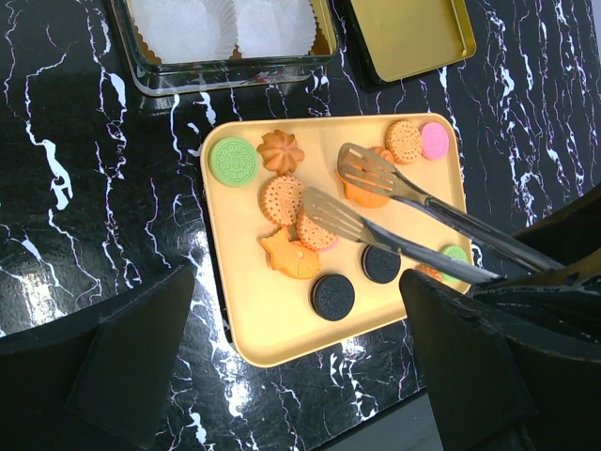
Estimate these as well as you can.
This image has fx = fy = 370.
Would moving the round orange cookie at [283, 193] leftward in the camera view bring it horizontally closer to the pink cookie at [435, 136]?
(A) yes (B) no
B
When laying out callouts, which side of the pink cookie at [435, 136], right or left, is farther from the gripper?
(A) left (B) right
B
